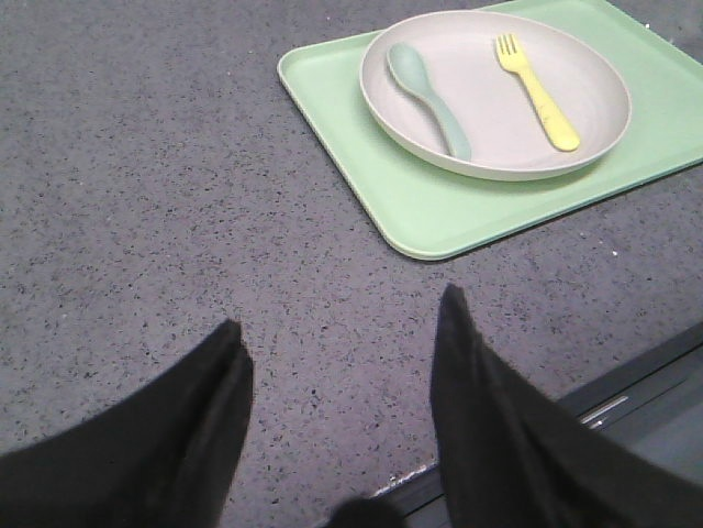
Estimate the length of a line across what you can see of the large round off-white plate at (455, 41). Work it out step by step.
True span ≈ 21.7 cm
Edges: (360, 73), (628, 118)
Span in pixels = sqrt((628 - 360)^2 + (118 - 73)^2) = 272 px
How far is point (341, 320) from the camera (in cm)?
33.3
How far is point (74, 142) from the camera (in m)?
0.43
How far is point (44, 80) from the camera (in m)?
0.48
